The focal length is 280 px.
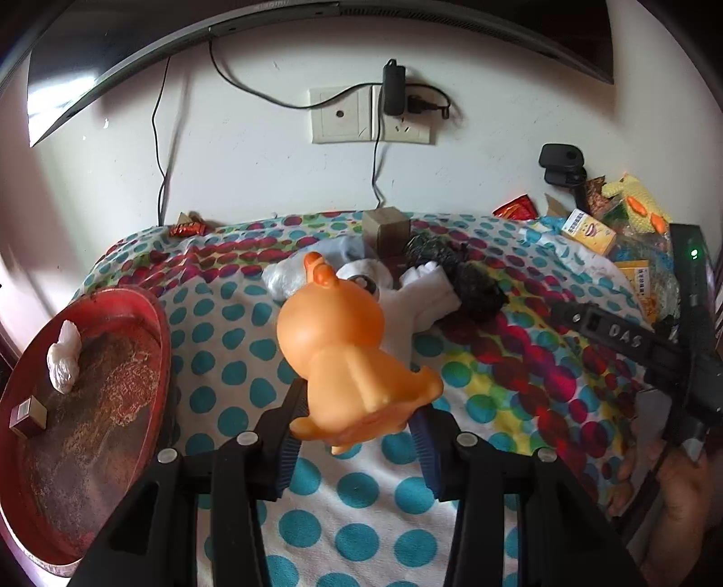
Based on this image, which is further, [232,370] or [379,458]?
[232,370]

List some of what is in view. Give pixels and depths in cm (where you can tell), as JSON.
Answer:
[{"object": "black charger", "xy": [393, 88], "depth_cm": 25.5}, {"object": "screen", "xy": [113, 54]}, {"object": "socket plate", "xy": [373, 115], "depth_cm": 31.9}, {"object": "white wall", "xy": [253, 181], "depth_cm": 38.2}]

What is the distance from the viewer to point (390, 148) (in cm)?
36.1

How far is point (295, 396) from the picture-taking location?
0.098 m

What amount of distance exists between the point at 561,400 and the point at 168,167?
599mm

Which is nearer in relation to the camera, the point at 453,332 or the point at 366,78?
the point at 453,332

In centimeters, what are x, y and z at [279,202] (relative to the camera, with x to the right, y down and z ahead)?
(-12.3, -17.6, 41.2)

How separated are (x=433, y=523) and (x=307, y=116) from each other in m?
0.462

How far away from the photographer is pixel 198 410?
0.181 meters

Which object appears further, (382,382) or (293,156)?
(293,156)

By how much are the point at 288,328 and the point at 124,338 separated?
266mm

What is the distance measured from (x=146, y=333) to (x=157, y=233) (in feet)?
0.803

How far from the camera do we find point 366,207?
0.427 meters

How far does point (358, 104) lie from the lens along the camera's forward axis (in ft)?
1.007

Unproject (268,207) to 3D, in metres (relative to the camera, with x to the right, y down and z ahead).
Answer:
(-0.143, -0.171, 0.415)

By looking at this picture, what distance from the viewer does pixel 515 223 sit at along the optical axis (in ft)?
1.366

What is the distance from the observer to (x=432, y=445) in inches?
2.87

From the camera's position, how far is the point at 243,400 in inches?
7.45
